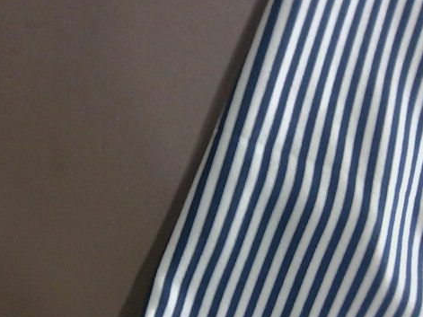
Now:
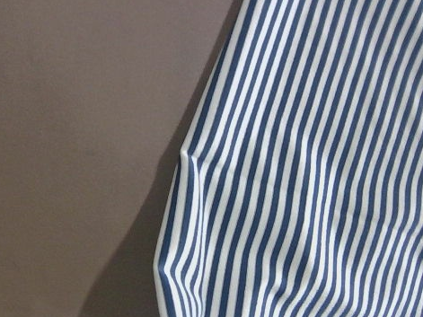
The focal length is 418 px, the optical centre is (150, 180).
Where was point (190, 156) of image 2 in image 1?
moved
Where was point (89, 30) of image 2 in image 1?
out of view
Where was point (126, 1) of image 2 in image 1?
out of view
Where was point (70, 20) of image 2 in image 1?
out of view
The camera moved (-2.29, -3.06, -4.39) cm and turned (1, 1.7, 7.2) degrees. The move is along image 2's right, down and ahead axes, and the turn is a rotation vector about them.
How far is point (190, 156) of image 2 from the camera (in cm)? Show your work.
Match in image 1: it moved, so can't triangulate
Estimated depth ~ 18.4 cm
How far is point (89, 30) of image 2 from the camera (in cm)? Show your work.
Match in image 1: out of view, so can't triangulate
Estimated depth ~ 17.4 cm
